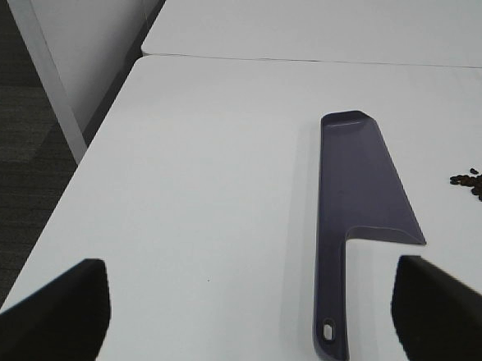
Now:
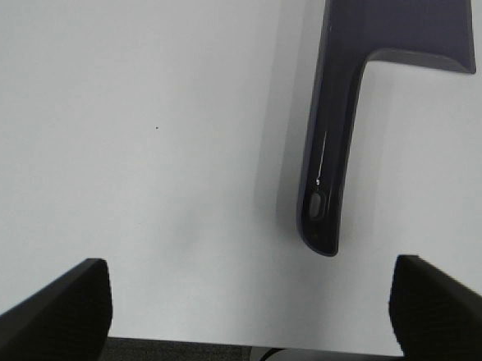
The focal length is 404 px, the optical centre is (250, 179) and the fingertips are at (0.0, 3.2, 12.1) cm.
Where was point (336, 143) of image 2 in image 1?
[336, 289]
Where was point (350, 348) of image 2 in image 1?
out of view
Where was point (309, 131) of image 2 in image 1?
[315, 285]
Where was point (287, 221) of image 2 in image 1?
[307, 347]
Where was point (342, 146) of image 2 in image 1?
[341, 290]
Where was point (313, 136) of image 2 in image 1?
[318, 285]
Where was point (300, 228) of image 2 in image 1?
[317, 345]
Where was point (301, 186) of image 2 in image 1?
[314, 318]
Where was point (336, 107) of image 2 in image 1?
[332, 265]
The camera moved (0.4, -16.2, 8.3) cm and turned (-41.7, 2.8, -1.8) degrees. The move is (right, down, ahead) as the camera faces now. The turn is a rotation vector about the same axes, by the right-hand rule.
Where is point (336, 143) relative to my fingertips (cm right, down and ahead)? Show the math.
In image 1: (336, 289)
Lens distortion: small
With the camera's turn undone = (336, 289) rotated by (41.7, -2.8, 1.8) degrees = (322, -19)
Disparity in y = -19 − 143 = -162 px
Pixels from centre = -19 − 179 = -198 px
Depth = (focal length × move down − pixels from centre × move ahead) / disparity = (404 × (-16.2) − (-198) × 8.3) / (-162) = (-6544.8 − (-1643.4)) / (-162) = -4901.4 / (-162) = 30.3 cm
Right of the camera = (x − centre x) × depth / focal length = (336 − 250) × 30.3 / 404 = 6.5 cm
Down from the camera = (y − centre y) × depth / focal length = (143 − 179) × 30.3 / 404 = -2.7 cm
Offset = (right, down, depth) − fingertips = (6.5, -2.7, 30.3) − (0.0, 3.2, 12.1) = (6.5, -5.9, 18.2) cm
Between the fingers? no
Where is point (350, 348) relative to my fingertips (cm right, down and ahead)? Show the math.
In image 1: out of view, so can't triangulate
Depth ≈ 30.0 cm
Right of the camera ≈ 7.3 cm
Down from the camera ≈ 12.4 cm
Offset = (right, down, depth) − fingertips = (7.3, 12.4, 30.0) − (0.0, 3.2, 12.1) = (7.3, 9.2, 17.9) cm
Between the fingers? no
